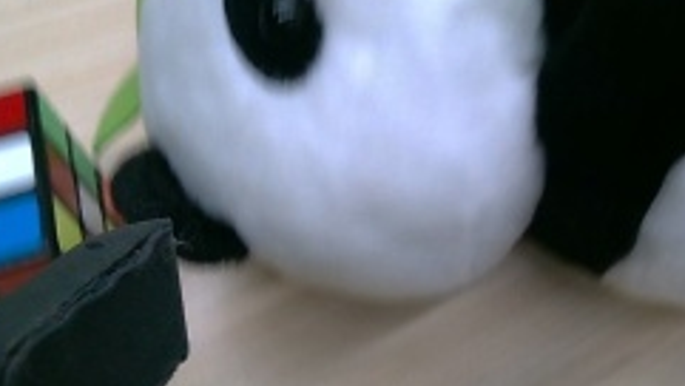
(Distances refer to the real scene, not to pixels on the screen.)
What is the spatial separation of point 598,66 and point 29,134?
140mm

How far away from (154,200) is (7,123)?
0.144 feet

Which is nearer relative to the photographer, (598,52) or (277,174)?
(598,52)

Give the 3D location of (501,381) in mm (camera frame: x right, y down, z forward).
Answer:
(48, 57, 179)

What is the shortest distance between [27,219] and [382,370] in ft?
0.335

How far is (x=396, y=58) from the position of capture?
124 mm

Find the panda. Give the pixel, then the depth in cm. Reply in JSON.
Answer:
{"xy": [535, 100], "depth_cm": 13.1}

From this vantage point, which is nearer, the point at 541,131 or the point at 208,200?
the point at 541,131

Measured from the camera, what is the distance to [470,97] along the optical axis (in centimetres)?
12.6

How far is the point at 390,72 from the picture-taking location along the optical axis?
0.125 metres

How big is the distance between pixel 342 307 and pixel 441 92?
94 millimetres

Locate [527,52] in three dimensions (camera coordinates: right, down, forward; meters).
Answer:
(0.039, -0.030, 0.127)

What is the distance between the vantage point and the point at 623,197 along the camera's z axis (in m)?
0.134

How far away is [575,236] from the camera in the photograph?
6.00 inches

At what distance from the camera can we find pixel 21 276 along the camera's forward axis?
0.152 meters

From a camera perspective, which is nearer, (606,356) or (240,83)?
(240,83)

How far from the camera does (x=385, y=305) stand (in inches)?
7.75

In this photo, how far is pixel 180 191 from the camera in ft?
0.543
